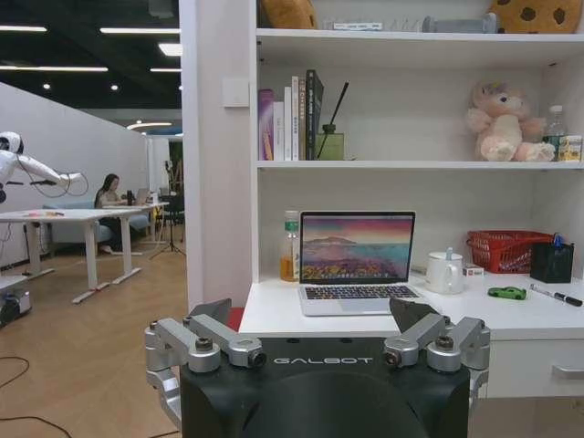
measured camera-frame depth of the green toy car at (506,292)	0.885 meters
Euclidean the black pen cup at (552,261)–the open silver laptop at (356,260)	0.572 meters
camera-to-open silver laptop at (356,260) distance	0.957 meters
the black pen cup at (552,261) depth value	1.010 meters
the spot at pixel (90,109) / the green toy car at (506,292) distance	7.591 meters
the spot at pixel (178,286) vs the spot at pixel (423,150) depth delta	2.414 meters
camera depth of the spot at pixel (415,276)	1.092 meters
